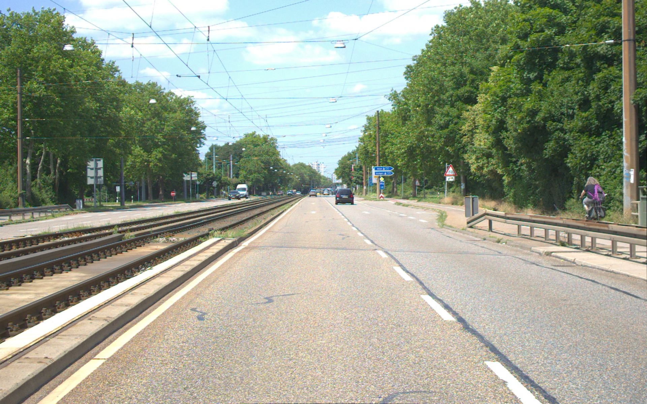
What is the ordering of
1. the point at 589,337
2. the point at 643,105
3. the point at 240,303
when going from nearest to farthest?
the point at 589,337
the point at 240,303
the point at 643,105

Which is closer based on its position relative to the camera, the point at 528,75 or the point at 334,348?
the point at 334,348

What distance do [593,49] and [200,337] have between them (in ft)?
111

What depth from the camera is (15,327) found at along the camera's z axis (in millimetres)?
11230

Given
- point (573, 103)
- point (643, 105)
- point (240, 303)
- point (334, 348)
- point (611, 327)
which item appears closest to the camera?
point (334, 348)

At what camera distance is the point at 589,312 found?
13.5 m

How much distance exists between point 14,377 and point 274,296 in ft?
23.5

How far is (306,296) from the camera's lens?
15173 millimetres

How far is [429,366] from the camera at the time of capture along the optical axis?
9521 millimetres

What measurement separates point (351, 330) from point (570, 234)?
1771cm

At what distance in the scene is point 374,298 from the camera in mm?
15046

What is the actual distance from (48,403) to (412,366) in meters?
3.11

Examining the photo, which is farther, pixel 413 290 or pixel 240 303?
pixel 413 290

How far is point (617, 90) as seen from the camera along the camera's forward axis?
131 feet

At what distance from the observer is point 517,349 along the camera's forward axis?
416 inches

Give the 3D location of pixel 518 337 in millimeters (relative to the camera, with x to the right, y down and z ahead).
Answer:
(1940, 1369, 11376)

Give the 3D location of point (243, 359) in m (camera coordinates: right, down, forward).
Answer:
(-0.66, 1.36, 9.80)

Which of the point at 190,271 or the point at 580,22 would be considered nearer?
the point at 190,271

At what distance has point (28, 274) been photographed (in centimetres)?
1782

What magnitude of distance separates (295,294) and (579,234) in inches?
524

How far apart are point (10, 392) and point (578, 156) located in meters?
36.7

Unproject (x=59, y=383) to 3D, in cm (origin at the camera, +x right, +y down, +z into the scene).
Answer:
(-196, 138, 865)

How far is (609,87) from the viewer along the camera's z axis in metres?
40.1
